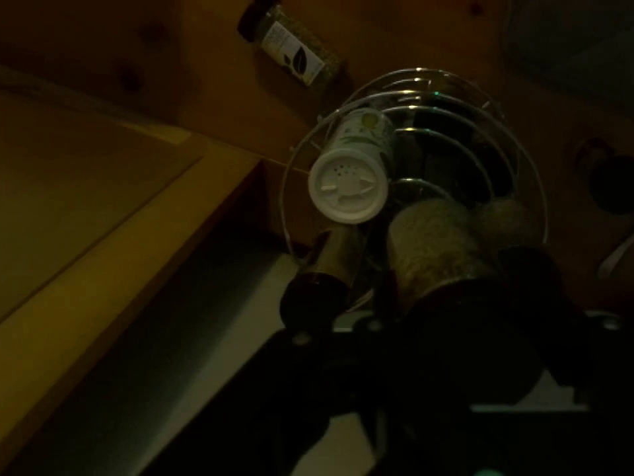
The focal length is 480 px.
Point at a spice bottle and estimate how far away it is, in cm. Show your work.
Pixel: (267, 27)
Edges: (276, 61), (304, 26)
Size in pixels = √((304 - 276)² + (61 - 26)²) = 45 px
Actual size ≈ 3.8 cm
Depth = focal length × actual size / size in pixels = 480 × 3.8 / 45 = 40.5 cm
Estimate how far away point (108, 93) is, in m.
0.491
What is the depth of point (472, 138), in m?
0.359
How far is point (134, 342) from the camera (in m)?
0.396
